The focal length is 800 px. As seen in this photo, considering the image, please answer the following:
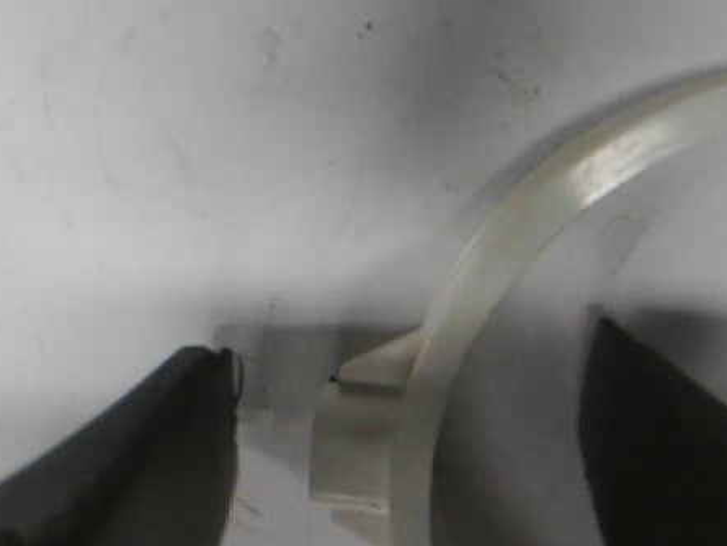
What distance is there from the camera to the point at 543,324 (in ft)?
0.41

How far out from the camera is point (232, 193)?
0.415ft

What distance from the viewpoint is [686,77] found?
0.11 metres

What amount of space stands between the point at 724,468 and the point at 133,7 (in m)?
0.10

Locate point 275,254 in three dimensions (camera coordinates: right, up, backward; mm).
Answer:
(-14, 3, -128)

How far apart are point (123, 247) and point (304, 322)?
31mm

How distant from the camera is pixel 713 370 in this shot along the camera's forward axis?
0.12 metres

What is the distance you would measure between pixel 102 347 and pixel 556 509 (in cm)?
7.8

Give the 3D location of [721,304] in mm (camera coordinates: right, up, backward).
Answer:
(55, -5, -121)

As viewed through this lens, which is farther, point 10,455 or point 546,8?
point 10,455

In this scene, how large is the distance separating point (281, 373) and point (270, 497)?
21mm

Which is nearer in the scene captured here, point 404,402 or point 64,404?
point 404,402

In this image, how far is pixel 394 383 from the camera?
121 millimetres

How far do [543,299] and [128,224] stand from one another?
0.219 feet

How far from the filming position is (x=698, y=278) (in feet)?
0.40

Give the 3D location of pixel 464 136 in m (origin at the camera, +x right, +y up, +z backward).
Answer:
(0.015, 0.021, -0.120)

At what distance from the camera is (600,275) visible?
0.12 metres

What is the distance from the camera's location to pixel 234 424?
12.4 centimetres

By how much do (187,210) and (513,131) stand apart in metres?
0.05

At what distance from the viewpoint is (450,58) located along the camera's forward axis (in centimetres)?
11.8
